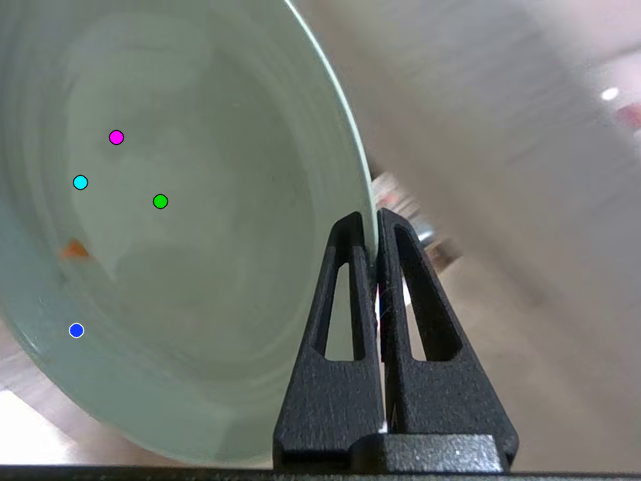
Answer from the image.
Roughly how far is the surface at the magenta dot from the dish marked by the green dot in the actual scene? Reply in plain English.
Straight line: 3.3 cm.
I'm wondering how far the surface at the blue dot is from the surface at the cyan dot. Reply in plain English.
7.4 cm
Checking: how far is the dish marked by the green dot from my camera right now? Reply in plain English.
19.4 cm.
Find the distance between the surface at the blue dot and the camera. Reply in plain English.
22.0 cm from the camera.
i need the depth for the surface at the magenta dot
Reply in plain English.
Looks like 19.2 cm.
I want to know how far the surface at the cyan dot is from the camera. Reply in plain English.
Depth: 20.9 cm.
